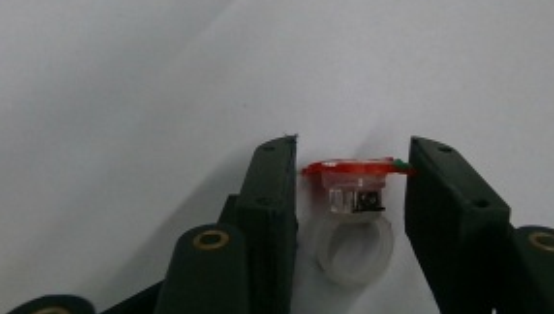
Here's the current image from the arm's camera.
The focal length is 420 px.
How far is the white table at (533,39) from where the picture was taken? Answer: 14.1cm
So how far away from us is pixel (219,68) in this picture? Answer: 12.5cm
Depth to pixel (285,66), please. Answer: 12.8cm
